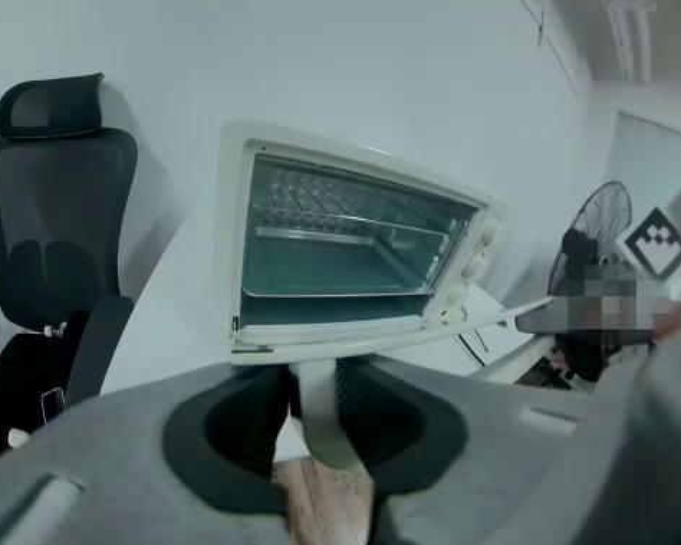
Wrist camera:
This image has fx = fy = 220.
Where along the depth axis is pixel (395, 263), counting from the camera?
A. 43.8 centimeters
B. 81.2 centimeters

A. 43.8 centimeters

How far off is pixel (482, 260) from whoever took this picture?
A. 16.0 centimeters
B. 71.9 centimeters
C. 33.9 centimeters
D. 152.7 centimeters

C. 33.9 centimeters

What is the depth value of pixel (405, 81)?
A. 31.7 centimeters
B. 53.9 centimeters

B. 53.9 centimeters

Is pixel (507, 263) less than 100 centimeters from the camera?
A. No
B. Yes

A. No

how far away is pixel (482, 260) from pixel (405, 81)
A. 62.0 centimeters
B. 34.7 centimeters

A. 62.0 centimeters

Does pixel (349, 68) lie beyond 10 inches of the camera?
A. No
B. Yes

B. Yes

